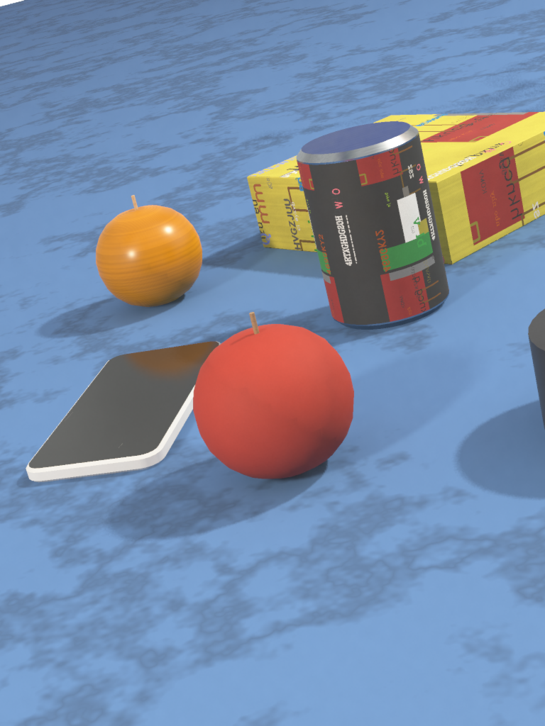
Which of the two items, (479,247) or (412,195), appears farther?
(479,247)

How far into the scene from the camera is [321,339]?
2.049 ft

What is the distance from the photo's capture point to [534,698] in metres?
0.437

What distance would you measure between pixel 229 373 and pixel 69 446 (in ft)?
0.481

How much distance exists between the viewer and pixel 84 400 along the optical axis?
0.775 m

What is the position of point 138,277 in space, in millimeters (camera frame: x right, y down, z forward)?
(-92, -58, 908)

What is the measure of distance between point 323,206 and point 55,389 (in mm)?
204

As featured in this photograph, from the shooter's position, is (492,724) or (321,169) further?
(321,169)

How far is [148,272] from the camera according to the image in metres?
0.907

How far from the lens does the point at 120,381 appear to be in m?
0.791

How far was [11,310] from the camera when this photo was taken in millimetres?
1023

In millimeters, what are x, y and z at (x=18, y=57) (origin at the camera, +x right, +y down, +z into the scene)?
(-563, -677, 2936)

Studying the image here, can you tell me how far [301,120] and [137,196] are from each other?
26.4 centimetres

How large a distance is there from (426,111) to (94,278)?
18.53 inches

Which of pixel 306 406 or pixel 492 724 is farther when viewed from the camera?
pixel 306 406

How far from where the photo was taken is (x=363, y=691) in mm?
462

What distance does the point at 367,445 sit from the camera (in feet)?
2.126
